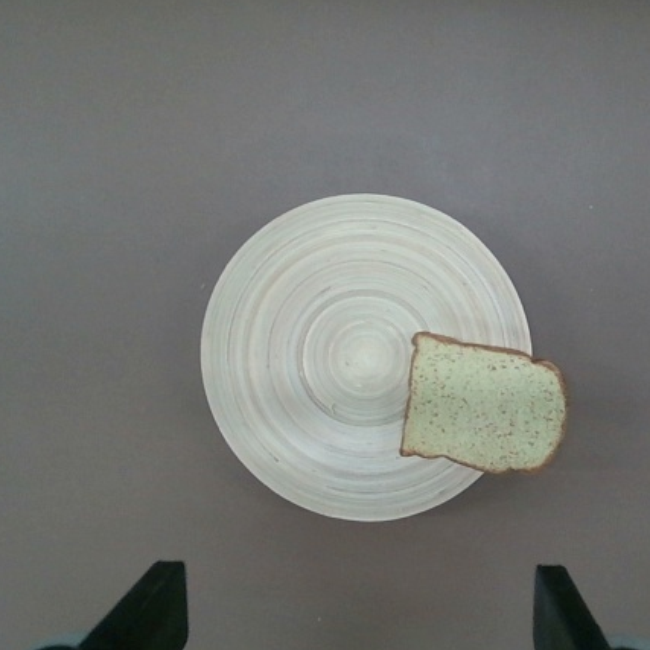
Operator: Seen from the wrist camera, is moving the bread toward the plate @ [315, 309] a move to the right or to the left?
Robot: left
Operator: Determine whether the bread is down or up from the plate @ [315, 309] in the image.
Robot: down
